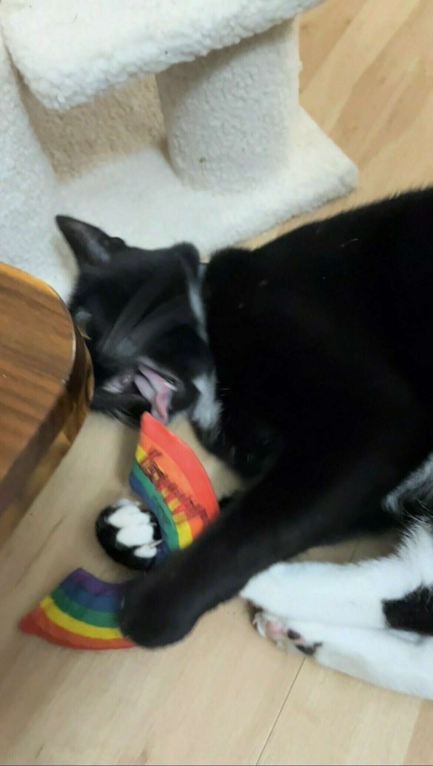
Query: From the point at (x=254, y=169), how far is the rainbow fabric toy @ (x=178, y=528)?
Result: 26.5 centimetres
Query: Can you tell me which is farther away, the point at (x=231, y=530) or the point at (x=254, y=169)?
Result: The point at (x=254, y=169)
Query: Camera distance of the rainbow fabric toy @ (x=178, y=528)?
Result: 43.4 centimetres
